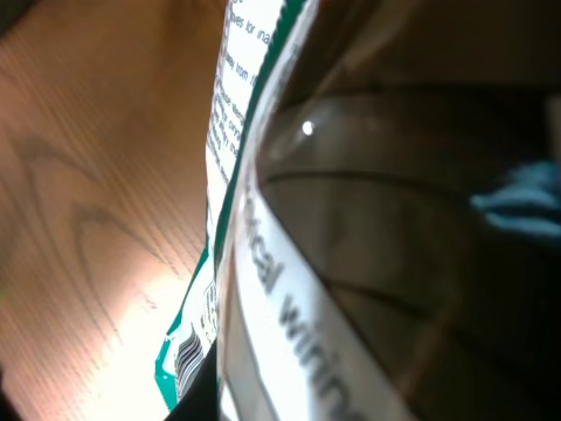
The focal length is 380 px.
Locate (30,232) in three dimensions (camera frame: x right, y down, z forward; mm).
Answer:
(-244, 21, 354)

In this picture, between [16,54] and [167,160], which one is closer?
[167,160]

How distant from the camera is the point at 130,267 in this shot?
0.337 m

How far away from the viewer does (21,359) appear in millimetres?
341

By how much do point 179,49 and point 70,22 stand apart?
0.417 feet

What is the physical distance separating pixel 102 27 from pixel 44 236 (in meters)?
0.216

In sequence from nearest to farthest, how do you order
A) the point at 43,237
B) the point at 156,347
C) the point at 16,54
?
1. the point at 156,347
2. the point at 43,237
3. the point at 16,54

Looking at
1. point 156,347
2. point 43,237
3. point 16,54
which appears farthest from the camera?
point 16,54

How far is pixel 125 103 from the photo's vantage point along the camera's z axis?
1.167 ft

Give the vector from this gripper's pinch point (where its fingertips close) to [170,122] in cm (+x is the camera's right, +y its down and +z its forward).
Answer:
(-9.7, -11.7, 25.3)

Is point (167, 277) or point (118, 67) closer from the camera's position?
point (167, 277)

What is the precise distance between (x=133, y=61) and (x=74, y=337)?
0.268 metres

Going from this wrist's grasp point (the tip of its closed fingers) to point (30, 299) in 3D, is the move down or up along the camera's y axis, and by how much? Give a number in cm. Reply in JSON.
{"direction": "down", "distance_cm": 5.1}

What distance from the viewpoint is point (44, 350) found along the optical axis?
339 mm

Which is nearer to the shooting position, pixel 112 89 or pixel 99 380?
pixel 99 380

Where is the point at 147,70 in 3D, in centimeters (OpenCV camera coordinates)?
(-12.8, -13.5, 35.7)

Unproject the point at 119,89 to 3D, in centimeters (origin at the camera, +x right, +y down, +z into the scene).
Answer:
(-15.7, -11.8, 35.8)

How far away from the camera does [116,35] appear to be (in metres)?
0.366

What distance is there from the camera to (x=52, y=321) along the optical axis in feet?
1.119

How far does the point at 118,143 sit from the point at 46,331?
0.623ft

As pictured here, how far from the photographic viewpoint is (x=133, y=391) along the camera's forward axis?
324mm

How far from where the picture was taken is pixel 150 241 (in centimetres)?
33.7

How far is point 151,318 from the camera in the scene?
0.329 m

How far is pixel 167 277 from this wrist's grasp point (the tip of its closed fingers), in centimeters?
25.6

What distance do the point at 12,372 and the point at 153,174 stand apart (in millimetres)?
231

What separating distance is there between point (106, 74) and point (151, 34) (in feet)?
0.192
